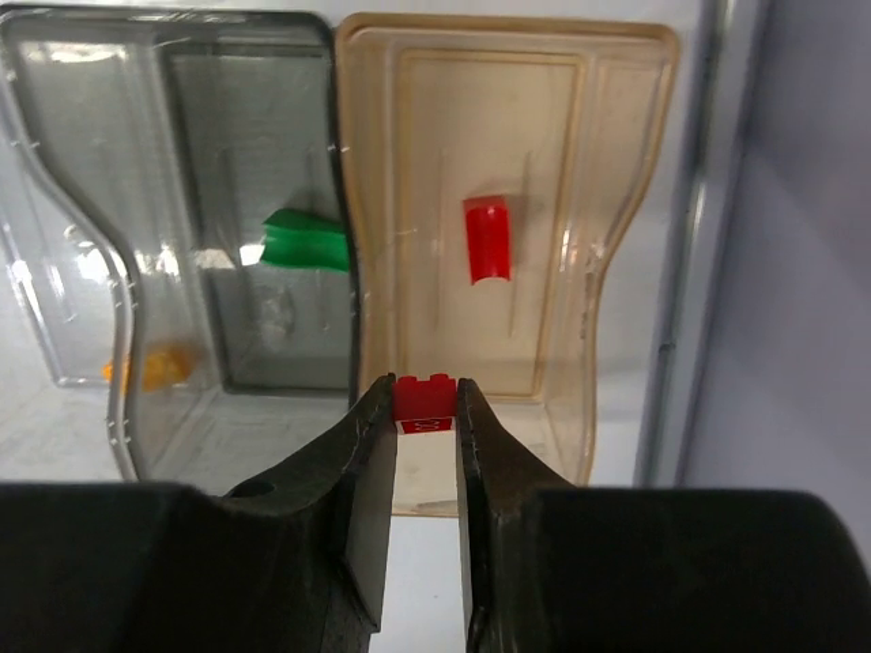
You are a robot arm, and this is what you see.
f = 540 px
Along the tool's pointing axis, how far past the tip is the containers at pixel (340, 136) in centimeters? The forward offset of the containers at pixel (340, 136) from the gripper's fingertips along the gripper's axis is 4.0cm.
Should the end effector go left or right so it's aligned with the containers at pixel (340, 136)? Relative to my fingers, the containers at pixel (340, 136) are on my left.
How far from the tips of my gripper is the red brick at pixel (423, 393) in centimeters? Measured from the fingertips, the red brick at pixel (423, 393) is 0.6cm away.
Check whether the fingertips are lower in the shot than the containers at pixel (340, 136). Yes.
